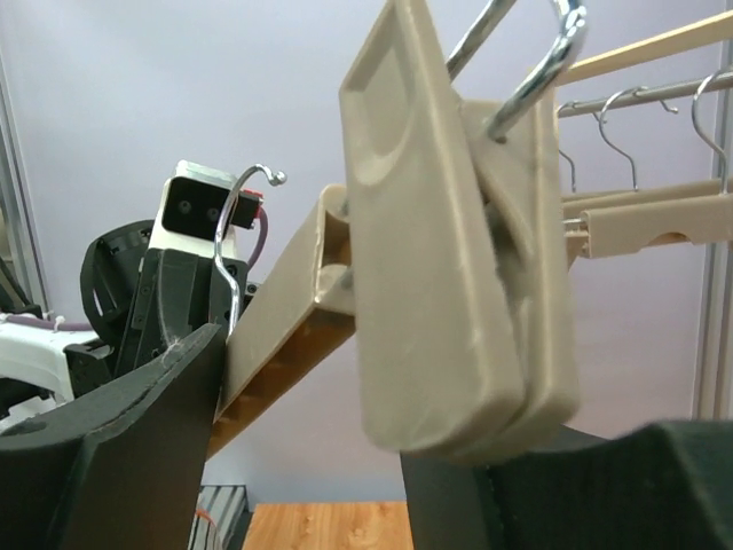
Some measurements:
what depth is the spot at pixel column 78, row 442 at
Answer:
I'd estimate 6.1 centimeters.
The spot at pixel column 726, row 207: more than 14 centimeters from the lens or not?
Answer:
Yes.
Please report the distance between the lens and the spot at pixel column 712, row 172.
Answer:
Depth: 69.8 centimeters.
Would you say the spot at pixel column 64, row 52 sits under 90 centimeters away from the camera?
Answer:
Yes.
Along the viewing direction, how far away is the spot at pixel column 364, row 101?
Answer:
6.8 centimeters from the camera.
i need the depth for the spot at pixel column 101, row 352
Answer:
37.2 centimeters, roughly.
